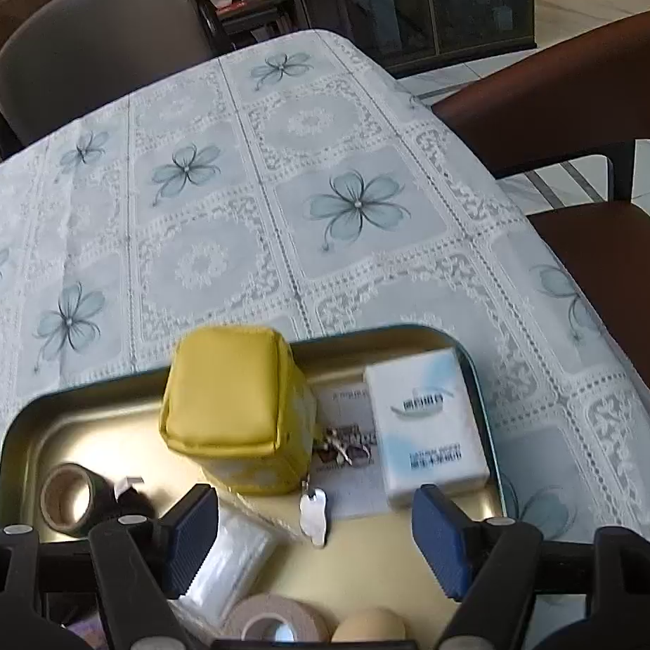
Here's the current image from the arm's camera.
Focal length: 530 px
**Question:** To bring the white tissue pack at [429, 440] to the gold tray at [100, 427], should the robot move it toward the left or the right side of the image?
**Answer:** left

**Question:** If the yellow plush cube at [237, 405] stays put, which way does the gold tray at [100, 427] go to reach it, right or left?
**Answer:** right

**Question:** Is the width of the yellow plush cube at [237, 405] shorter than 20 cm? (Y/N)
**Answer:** Y

